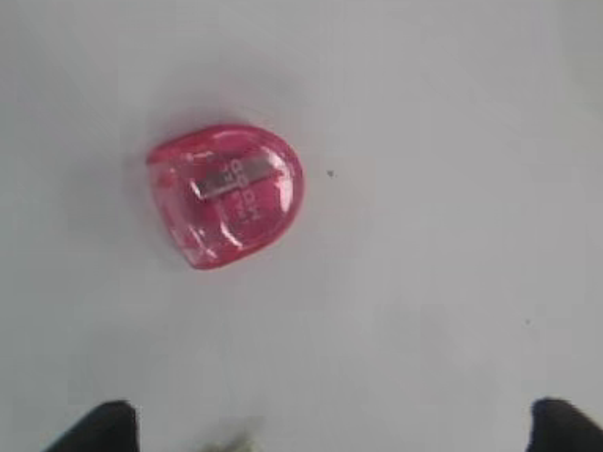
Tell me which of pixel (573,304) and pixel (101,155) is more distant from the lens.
Pixel (573,304)
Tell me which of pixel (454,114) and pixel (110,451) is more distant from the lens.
Pixel (454,114)
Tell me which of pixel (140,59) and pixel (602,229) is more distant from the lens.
Pixel (602,229)
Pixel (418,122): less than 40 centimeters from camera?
Yes
